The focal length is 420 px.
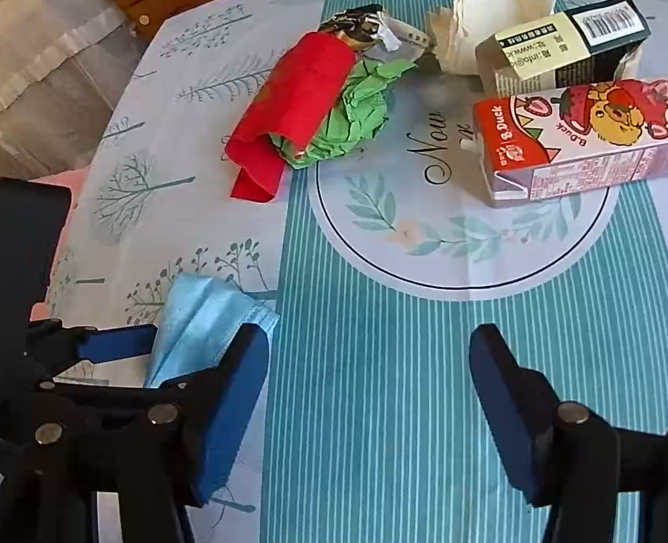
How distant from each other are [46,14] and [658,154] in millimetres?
1302

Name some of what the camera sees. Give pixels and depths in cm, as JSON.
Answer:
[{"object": "mask", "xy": [206, 327], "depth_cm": 23.3}, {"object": "crumpled white tissue", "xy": [484, 15], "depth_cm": 21.2}, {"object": "pink drink carton", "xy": [592, 144], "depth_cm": 17.4}, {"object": "red paper sheet", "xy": [294, 104], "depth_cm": 19.5}]

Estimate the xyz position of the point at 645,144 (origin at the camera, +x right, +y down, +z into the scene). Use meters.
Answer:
(0.160, -0.061, 0.164)

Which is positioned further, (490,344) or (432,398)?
(432,398)

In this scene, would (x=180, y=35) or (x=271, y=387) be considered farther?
(x=180, y=35)

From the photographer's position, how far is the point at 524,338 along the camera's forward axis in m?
0.19

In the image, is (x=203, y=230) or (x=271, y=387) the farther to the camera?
(x=203, y=230)

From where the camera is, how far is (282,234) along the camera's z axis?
0.26 m

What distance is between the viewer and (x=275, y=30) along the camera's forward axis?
361 mm

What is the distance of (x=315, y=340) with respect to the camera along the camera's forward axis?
0.23 meters

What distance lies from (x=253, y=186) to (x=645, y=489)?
0.27 metres

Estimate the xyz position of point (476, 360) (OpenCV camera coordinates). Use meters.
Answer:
(0.040, 0.026, 0.112)

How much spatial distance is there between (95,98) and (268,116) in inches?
47.87

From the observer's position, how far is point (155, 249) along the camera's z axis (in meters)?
0.29

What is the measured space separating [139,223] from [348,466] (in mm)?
241

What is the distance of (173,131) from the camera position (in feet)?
1.13

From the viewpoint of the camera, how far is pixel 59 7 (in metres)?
0.78

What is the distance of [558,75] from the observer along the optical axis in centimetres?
19.3
